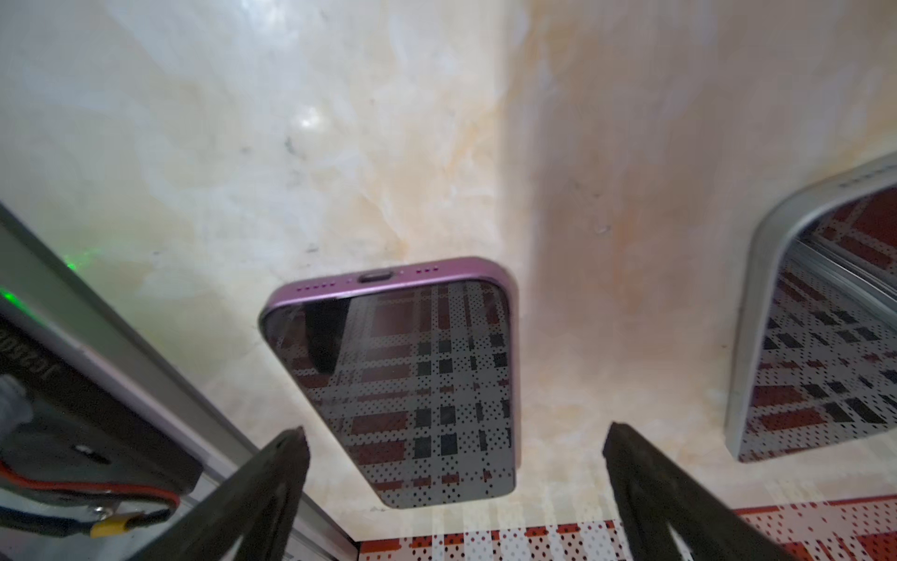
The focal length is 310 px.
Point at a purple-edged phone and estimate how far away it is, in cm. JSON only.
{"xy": [394, 343], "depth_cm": 10.1}
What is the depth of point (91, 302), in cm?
9.0
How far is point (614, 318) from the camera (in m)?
0.11
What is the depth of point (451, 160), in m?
0.07
